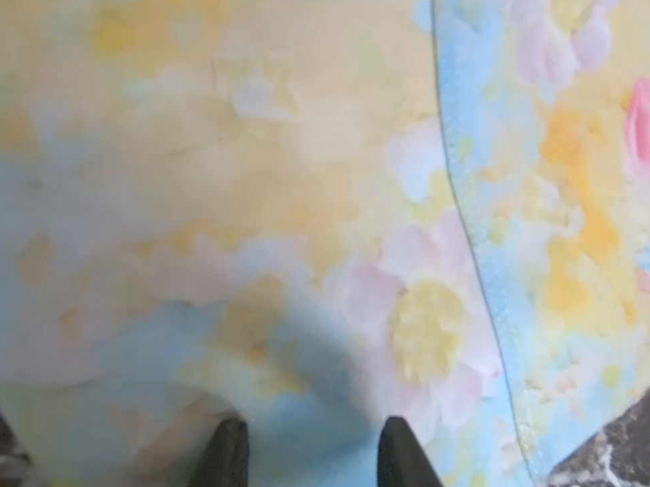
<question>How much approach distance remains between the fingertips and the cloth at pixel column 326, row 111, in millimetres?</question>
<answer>32</answer>
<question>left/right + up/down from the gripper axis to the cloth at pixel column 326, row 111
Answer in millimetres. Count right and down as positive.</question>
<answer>(5, -59)</answer>
